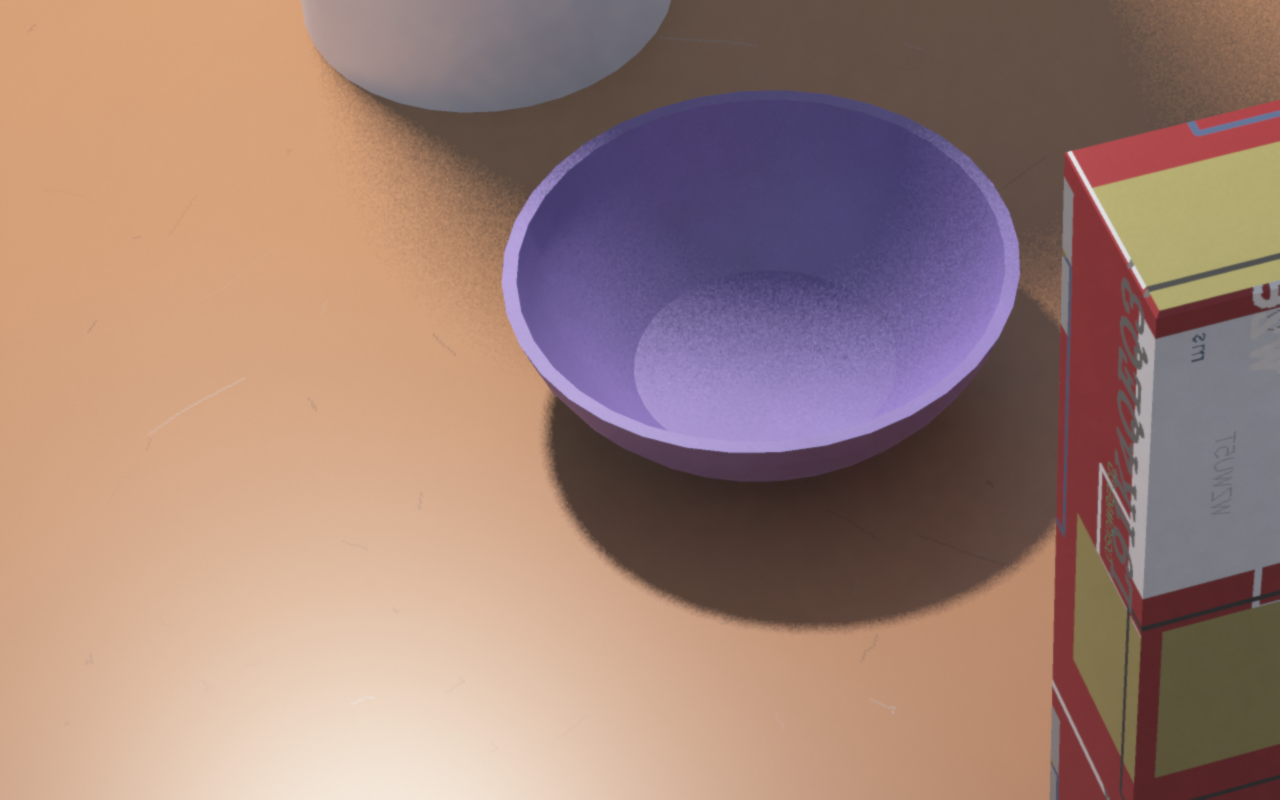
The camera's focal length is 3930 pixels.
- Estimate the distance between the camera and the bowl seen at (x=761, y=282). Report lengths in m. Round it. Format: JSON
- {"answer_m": 0.85}
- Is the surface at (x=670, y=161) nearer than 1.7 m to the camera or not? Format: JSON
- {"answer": true}
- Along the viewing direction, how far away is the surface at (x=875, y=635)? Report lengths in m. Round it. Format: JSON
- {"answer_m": 0.78}
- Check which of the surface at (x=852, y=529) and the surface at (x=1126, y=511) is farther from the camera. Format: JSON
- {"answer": "surface at (x=852, y=529)"}
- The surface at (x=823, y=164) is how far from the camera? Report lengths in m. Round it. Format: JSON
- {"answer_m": 0.85}
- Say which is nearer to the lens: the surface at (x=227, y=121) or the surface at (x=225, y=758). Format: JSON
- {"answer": "surface at (x=225, y=758)"}
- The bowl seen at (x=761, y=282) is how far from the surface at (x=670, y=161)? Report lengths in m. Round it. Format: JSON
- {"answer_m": 0.03}
